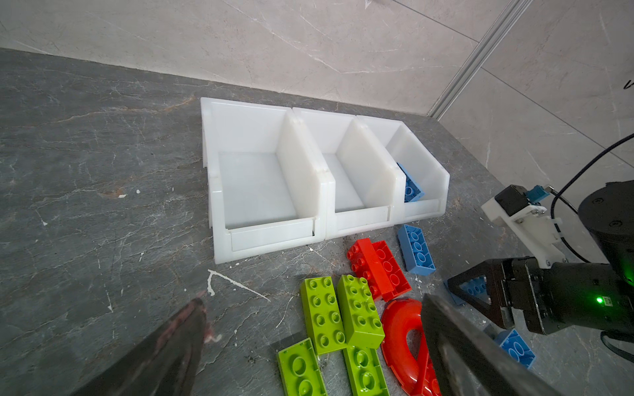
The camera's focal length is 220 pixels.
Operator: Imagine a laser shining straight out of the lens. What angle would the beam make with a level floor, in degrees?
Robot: 45°.
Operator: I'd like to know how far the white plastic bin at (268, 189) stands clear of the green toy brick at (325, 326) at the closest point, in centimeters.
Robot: 3.4 cm.
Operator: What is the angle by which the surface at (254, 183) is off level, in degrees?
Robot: 3°.
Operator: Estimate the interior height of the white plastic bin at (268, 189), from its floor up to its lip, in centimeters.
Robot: 7.7 cm.
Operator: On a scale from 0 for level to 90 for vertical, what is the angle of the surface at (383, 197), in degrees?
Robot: 89°.
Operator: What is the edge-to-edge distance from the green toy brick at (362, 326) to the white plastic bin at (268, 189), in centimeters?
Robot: 4.4 cm.
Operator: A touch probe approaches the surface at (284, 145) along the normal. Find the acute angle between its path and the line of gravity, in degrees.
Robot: 88°.
